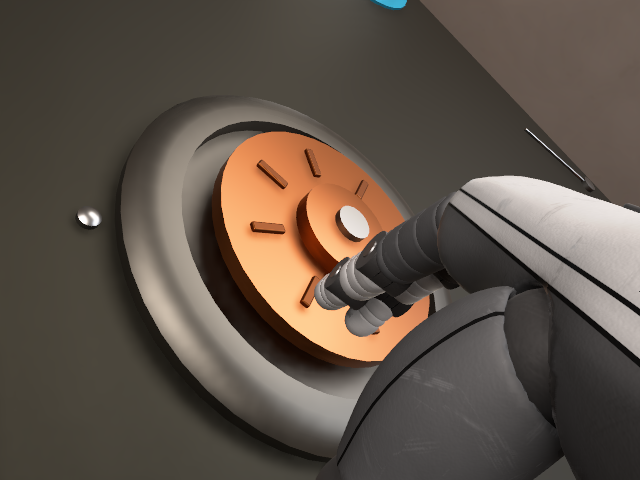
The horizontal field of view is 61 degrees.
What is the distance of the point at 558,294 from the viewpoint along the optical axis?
0.08m

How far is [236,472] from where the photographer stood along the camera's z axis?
1.384 ft

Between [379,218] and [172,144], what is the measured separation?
0.26 meters

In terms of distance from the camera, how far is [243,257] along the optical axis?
1.566ft

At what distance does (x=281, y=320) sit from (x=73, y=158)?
23.4 cm

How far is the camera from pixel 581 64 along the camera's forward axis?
1.93 m

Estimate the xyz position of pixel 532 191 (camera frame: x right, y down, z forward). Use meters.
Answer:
(0.043, -0.010, 0.108)

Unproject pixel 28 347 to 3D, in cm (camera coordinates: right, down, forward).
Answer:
(-20.3, 7.5, 37.4)

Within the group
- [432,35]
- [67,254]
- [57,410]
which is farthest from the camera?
[432,35]

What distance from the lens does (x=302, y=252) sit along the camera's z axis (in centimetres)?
52.7

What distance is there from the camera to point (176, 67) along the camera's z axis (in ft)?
2.08

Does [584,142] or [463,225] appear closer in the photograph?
[463,225]

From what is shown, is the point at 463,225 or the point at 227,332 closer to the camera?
the point at 463,225

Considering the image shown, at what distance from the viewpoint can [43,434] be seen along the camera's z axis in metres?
0.35

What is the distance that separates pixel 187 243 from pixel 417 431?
408 millimetres

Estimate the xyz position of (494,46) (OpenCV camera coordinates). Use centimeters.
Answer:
(64.4, -71.4, 198.5)

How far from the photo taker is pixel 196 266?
0.49 m

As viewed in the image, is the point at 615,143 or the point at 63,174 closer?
the point at 63,174

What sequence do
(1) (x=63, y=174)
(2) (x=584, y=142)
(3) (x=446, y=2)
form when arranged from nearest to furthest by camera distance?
(1) (x=63, y=174), (3) (x=446, y=2), (2) (x=584, y=142)

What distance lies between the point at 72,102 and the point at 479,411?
52.6 centimetres

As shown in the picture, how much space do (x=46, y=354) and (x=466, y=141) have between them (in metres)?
0.91

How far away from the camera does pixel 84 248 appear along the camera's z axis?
44.0 cm

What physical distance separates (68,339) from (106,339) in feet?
0.09
